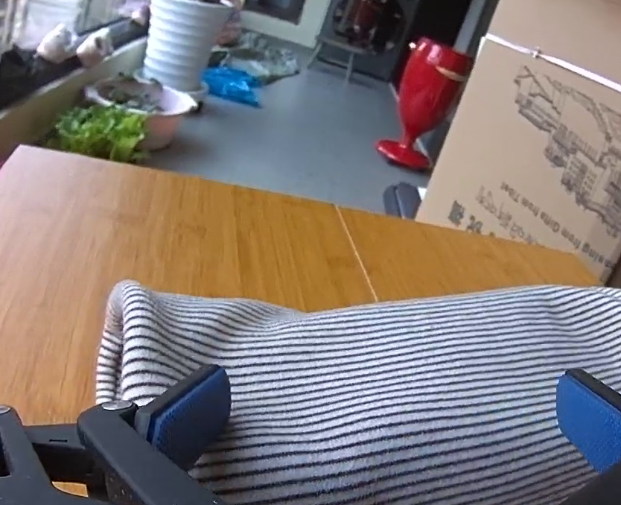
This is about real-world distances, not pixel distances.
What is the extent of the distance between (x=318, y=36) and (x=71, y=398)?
12.915 feet

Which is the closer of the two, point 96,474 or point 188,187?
point 96,474

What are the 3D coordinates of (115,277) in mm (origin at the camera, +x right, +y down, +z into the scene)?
(-110, 14, 300)

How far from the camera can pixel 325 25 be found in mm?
3799

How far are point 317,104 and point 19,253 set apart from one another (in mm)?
2602

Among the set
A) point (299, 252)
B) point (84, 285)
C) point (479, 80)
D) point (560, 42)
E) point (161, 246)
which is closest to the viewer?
point (84, 285)

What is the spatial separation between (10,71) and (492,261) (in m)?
1.24

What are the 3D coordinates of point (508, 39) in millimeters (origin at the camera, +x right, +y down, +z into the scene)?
(376, -415, 978)

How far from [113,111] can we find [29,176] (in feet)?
4.07

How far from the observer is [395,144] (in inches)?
92.56

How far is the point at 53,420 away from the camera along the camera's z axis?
0.21m

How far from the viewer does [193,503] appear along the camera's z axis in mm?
70

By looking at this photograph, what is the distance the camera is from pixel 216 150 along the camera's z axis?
1.87m

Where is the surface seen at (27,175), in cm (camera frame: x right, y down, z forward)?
(-20.5, -5.3, 36.0)

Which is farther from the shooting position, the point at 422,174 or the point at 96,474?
the point at 422,174

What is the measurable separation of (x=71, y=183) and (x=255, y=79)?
258.2 centimetres

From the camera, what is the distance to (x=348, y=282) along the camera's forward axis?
370 mm

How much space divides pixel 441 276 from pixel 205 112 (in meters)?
1.90

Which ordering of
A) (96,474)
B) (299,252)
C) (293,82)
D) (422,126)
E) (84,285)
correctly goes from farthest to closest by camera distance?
(293,82), (422,126), (299,252), (84,285), (96,474)

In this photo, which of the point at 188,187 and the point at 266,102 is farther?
the point at 266,102

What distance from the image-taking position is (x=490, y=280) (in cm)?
43.6

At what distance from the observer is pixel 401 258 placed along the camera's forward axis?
423 mm

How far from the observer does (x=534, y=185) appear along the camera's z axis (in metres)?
0.92
